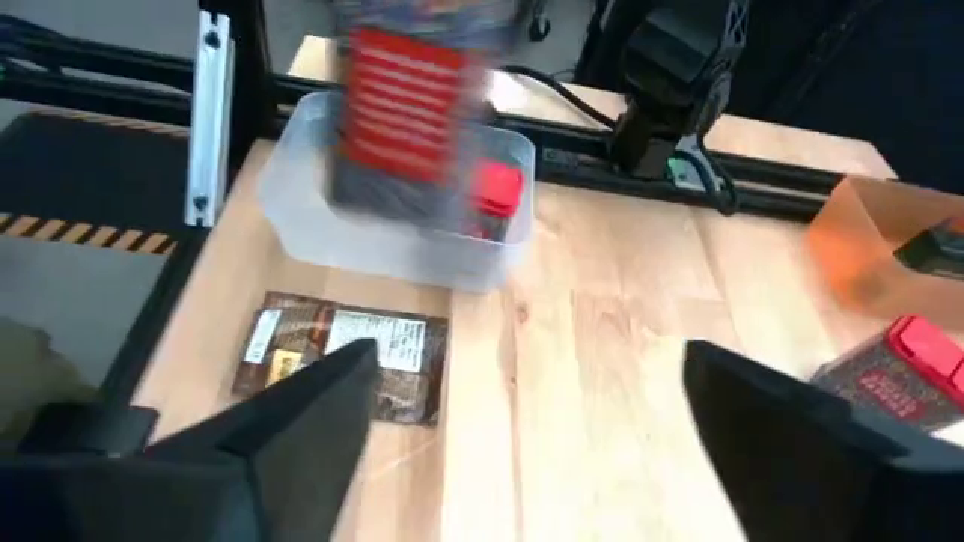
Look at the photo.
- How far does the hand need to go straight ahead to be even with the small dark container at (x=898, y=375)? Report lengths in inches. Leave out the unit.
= 7.3
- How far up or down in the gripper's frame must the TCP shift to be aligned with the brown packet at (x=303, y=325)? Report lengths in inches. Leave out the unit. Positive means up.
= -3.3
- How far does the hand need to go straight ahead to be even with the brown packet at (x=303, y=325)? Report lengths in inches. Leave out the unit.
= 7.2
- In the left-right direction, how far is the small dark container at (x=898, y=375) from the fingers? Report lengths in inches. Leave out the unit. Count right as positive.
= 10.5
